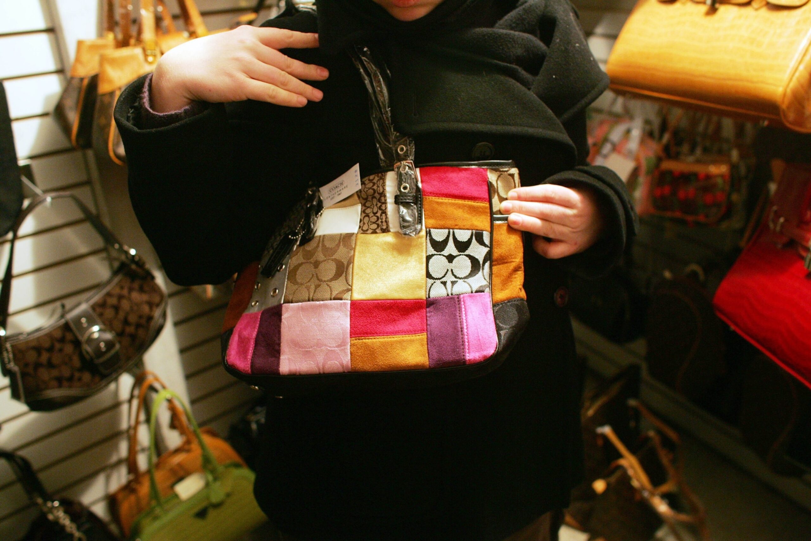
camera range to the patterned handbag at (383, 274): 64.9 centimeters
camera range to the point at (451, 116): 67.6 centimeters
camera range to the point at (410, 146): 67.8 centimeters
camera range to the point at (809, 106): 81.5 centimeters
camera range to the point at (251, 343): 66.5 centimeters
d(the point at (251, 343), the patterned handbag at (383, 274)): 14.3 centimeters
